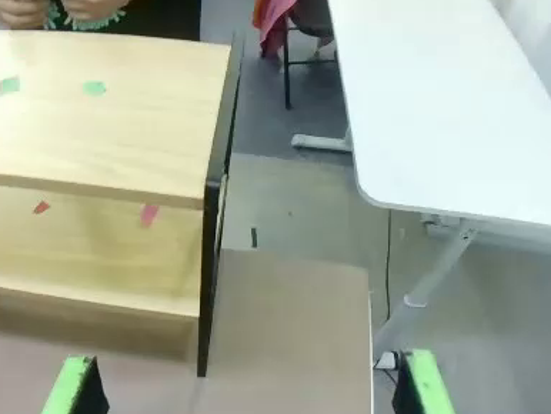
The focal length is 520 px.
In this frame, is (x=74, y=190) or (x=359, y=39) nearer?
(x=74, y=190)

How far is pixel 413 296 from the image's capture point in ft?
4.160

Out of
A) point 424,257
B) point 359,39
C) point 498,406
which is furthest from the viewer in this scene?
point 424,257

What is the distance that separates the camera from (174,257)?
0.534m

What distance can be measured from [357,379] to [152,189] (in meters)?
0.422

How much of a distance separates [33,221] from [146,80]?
0.743 feet

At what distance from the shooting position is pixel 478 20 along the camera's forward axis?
55.61 inches

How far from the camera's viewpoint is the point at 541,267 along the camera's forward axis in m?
1.954

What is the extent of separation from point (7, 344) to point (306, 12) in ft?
6.371

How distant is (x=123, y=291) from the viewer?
1.636 feet

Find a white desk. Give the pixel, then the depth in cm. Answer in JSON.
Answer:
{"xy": [446, 57], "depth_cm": 121.8}

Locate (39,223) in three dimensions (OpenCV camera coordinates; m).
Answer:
(-0.264, 0.016, 0.533)

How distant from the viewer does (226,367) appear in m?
0.628

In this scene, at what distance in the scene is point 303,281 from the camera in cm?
73.1

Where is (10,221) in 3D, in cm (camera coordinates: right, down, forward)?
(-29.9, 1.4, 52.9)

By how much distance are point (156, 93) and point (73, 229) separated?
0.670 ft

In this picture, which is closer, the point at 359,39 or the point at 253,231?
the point at 359,39

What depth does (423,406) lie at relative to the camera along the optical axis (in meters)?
0.108
